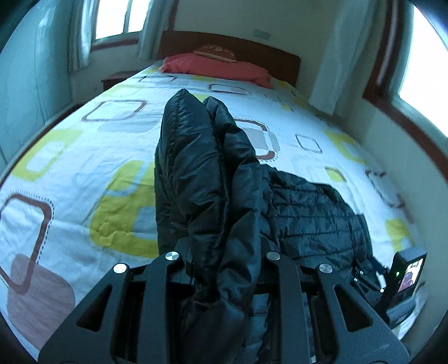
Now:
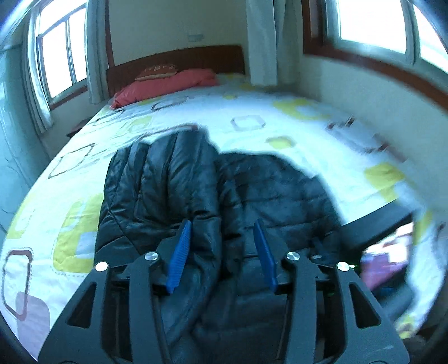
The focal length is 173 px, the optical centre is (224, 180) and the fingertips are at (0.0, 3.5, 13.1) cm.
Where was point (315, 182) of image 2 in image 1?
[358, 217]
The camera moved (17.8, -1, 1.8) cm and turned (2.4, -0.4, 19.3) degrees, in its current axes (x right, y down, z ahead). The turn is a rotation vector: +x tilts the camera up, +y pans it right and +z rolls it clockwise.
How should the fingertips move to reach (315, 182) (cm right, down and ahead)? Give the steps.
Match in image 1: (358, 217)
Lens distortion: too large to triangulate
Depth by eye ≈ 27.1 cm
Right of the camera ≈ 15.7 cm
Down from the camera ≈ 0.4 cm
From the fingertips = (right, down, depth) − fingertips = (15.7, 0.4, 27.1) − (0.0, 3.5, 13.1) = (15.7, -3.1, 14.0) cm
Would the fingertips close on that exact spot? no
